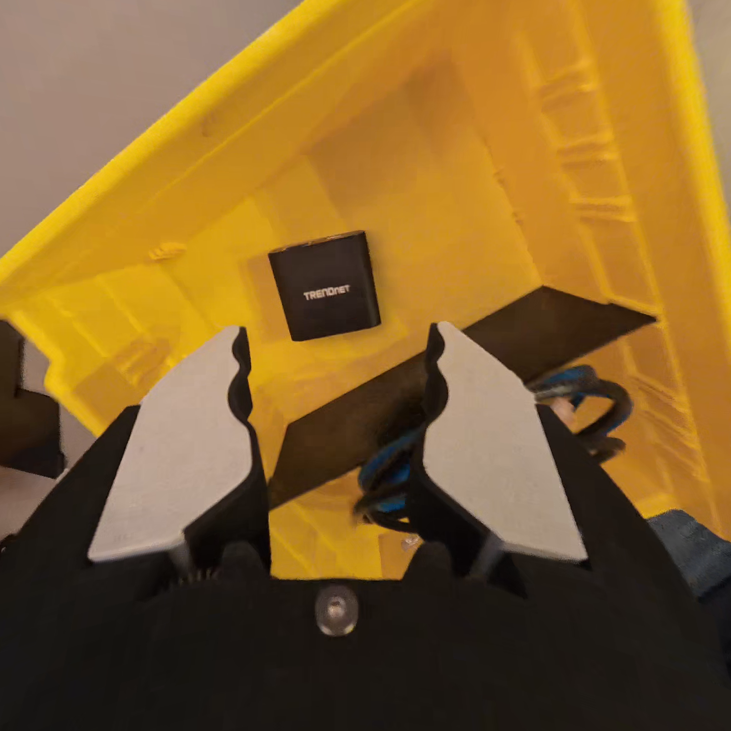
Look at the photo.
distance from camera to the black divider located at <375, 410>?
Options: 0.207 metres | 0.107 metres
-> 0.207 metres
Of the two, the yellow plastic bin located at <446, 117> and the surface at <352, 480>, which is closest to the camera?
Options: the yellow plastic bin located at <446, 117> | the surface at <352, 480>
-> the yellow plastic bin located at <446, 117>
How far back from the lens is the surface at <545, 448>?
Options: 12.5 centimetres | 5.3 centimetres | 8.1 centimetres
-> 8.1 centimetres
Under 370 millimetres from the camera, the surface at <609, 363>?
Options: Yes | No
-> Yes
